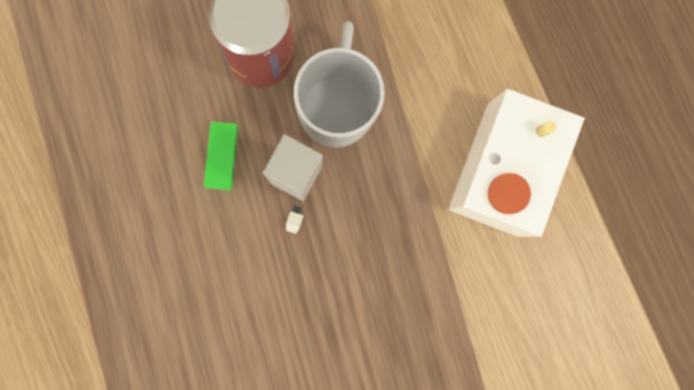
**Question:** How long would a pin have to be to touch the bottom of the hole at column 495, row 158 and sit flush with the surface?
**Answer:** 0.7 cm

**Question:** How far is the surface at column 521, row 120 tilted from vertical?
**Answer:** 90°

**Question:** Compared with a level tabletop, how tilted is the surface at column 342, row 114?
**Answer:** 0°

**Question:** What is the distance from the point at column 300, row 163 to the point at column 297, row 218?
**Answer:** 10.6 cm

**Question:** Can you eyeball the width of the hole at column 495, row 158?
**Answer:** 1.1 cm

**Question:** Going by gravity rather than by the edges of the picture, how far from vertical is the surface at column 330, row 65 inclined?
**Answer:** 2°

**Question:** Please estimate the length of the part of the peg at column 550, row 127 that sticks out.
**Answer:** 2.0 cm

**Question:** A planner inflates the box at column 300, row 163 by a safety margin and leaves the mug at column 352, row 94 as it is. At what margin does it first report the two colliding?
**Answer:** 1.9 cm

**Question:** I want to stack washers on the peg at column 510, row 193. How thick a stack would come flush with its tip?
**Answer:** 0.7 cm

